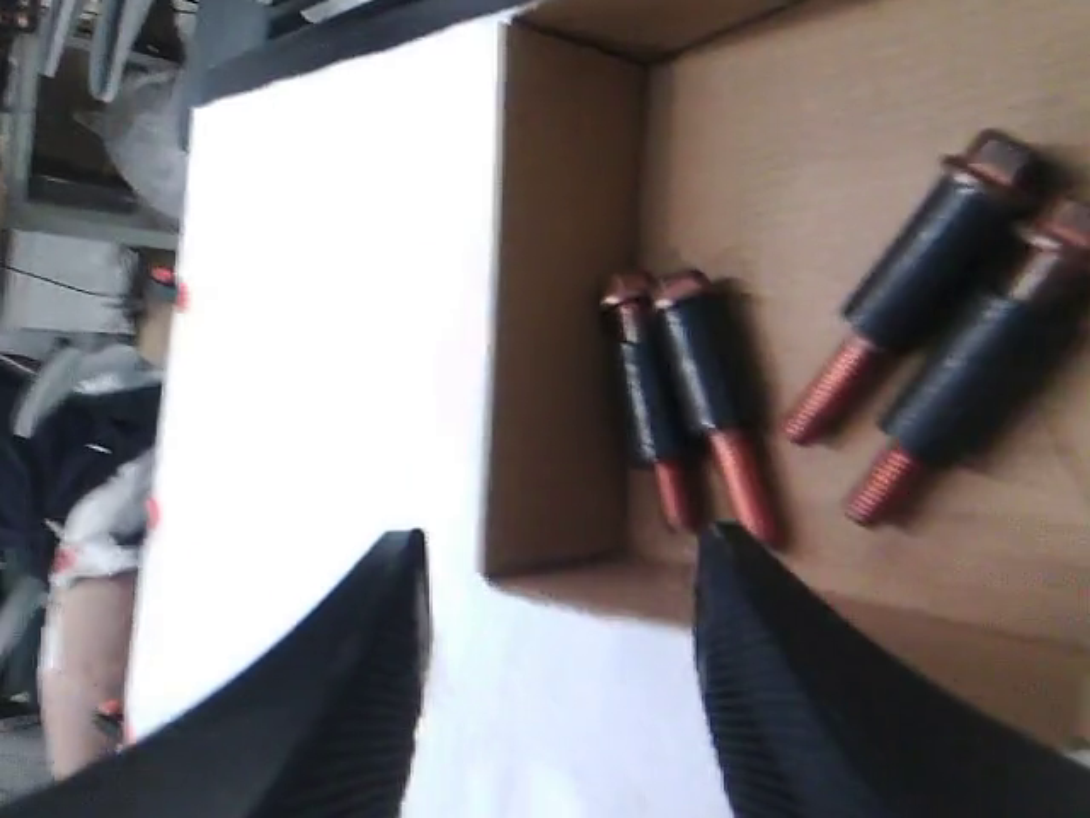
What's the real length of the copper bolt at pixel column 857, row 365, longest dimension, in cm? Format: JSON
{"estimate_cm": 3.0}
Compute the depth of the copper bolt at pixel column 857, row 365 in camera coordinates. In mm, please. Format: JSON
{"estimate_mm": 191}
